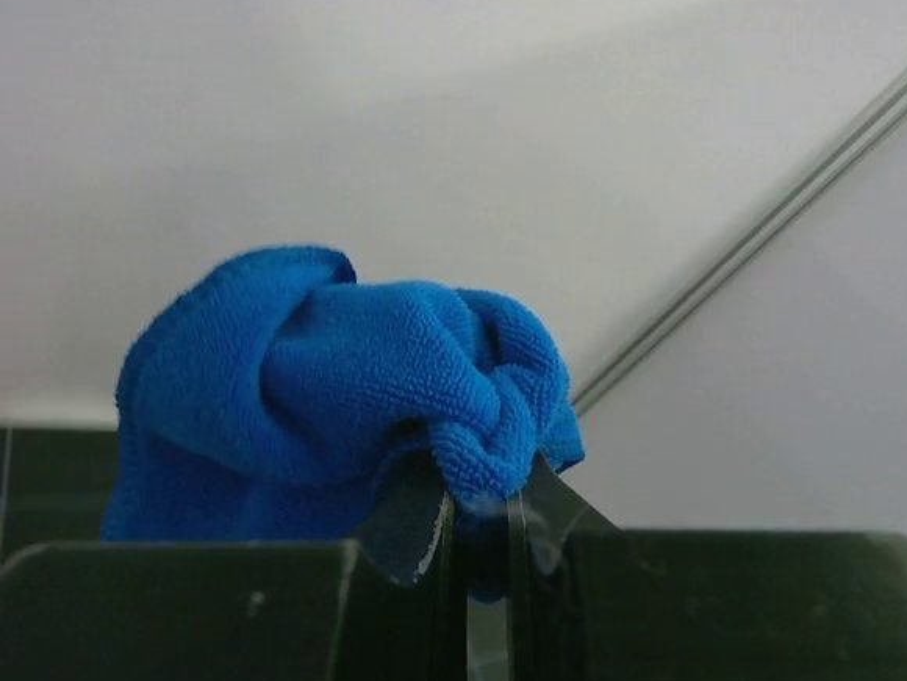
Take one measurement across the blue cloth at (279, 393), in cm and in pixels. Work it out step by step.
Actual size ≈ 8.6 cm
Edges: (118, 393), (568, 393)
Size in the image = 568 − 118 = 450 px
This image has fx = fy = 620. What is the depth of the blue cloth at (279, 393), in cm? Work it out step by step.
Depth = focal length × actual size ÷ size in the image = 620 × 8.6 ÷ 450 = 11.8 cm
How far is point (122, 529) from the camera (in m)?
0.121
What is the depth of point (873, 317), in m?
0.699
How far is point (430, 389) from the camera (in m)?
0.102
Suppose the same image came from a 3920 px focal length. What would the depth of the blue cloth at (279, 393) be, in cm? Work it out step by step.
Depth = focal length × actual size ÷ size in the image = 3920 × 8.6 ÷ 450 = 74.9 cm
